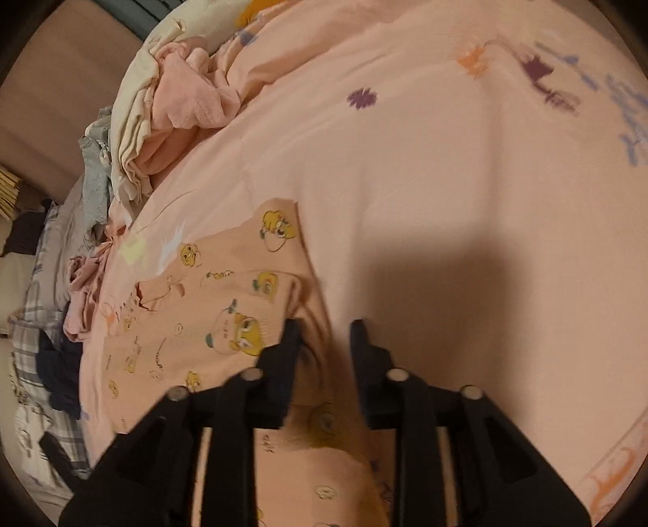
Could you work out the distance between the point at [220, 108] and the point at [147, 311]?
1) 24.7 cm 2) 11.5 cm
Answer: 1)
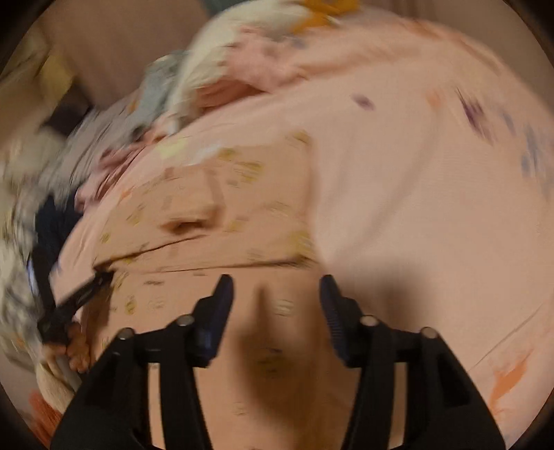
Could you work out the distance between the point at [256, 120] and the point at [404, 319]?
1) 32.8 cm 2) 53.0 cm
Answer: 1)
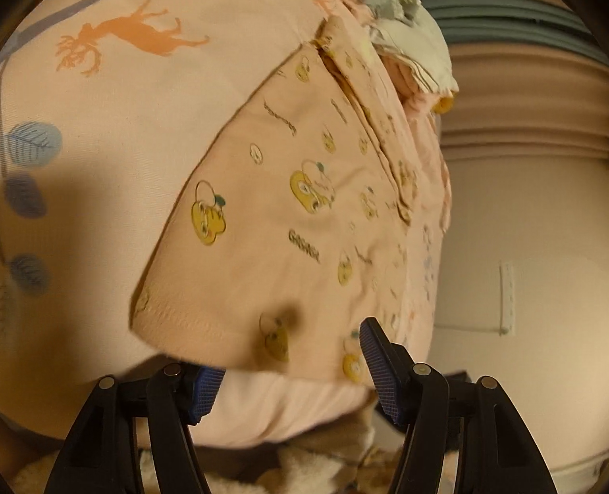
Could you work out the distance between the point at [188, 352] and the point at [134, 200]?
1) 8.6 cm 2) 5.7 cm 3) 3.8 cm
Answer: 2)
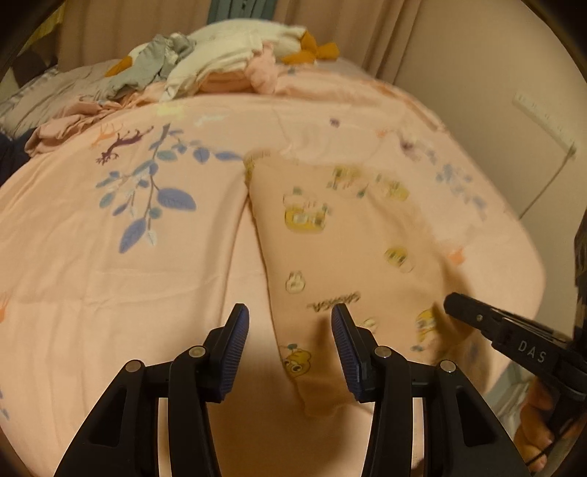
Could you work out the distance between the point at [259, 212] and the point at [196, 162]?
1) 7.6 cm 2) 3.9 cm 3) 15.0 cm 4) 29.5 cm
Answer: 3)
